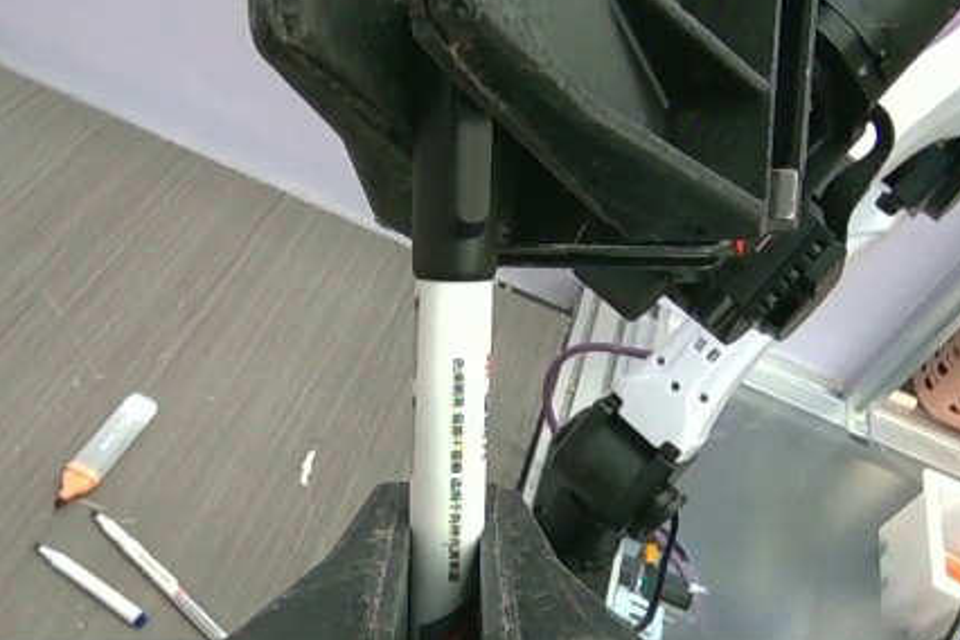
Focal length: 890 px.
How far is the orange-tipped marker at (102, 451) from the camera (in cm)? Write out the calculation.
Actual size ≈ 10.1 cm
Opposite edges: (55, 505), (149, 400)
Size in pixels = √((149 − 55)² + (505 − 400)²) = 141 px
Distance = focal length × actual size ÷ size in pixels = 890 × 10.1 ÷ 141 = 63.8 cm
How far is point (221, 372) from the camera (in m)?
0.69
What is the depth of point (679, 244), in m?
0.14
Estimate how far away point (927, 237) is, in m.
0.76
